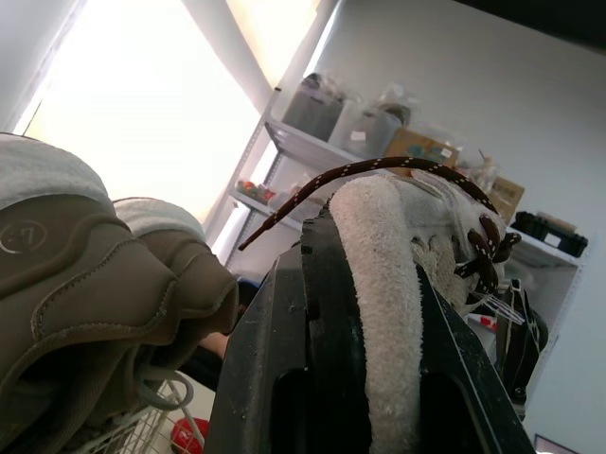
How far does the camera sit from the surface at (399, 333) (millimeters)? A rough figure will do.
57 millimetres
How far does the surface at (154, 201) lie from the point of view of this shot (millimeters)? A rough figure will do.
256 millimetres
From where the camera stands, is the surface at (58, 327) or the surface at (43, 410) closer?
The surface at (58, 327)
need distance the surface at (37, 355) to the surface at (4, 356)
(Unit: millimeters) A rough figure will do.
9 millimetres
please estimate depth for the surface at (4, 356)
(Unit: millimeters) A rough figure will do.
117 millimetres
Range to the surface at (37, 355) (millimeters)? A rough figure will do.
123 millimetres
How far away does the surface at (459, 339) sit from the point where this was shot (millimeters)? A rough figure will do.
63 millimetres
